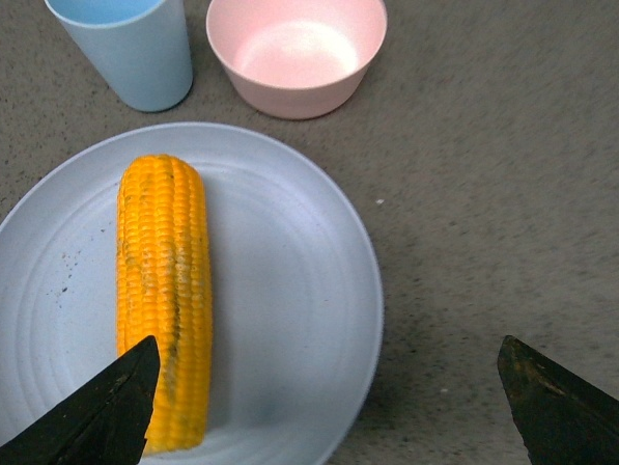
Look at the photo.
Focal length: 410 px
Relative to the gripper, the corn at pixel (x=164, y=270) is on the left.
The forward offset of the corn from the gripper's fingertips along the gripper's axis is 9.2cm.
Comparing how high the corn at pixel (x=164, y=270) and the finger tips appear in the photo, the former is higher.
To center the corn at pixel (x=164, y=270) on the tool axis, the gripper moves 6.8cm to the left and 3.6cm down.
